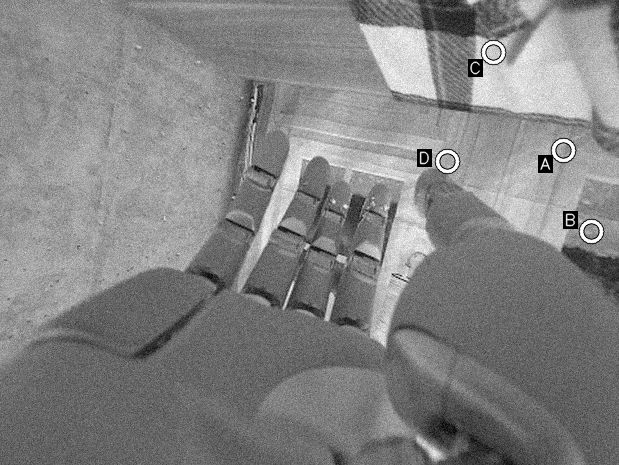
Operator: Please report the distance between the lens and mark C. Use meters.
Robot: It's 0.221 m away.
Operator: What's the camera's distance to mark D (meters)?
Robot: Mark D sits about 0.368 m away.
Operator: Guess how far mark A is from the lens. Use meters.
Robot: Mark A sits about 0.307 m away.
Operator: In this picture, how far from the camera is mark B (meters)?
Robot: Looks like 0.292 m.
